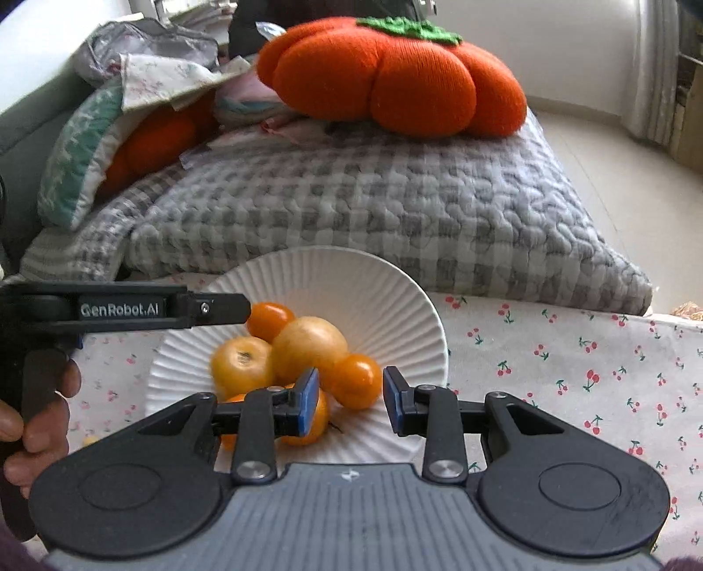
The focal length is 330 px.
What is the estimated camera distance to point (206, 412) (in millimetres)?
79

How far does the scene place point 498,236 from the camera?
23.7 cm

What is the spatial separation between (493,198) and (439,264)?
0.248ft

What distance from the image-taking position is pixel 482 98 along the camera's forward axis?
280 millimetres

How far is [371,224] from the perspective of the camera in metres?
0.269

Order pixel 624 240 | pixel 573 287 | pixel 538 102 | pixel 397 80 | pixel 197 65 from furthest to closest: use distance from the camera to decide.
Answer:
pixel 538 102 → pixel 624 240 → pixel 197 65 → pixel 397 80 → pixel 573 287

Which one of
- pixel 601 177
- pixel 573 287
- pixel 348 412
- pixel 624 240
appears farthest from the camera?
pixel 601 177

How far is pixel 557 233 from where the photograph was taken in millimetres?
226

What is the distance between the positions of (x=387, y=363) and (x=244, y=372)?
9.2 cm

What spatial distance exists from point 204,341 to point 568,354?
0.284 metres

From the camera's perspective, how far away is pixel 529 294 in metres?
0.240

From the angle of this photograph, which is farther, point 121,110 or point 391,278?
point 121,110

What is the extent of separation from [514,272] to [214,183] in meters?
0.334

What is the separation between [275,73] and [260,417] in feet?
1.226

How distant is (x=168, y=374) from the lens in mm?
217

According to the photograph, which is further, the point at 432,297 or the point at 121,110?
the point at 121,110

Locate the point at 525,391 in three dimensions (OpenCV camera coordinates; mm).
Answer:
(124, 65, 199)

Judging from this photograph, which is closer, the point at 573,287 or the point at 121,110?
the point at 573,287

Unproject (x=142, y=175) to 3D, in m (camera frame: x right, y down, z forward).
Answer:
(-0.375, -0.222, 0.475)

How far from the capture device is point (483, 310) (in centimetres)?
24.1

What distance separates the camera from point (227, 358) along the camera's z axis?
0.205 m

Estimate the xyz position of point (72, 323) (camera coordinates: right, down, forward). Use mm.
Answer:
(-94, 8, 81)

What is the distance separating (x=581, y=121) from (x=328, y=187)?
209.2 cm
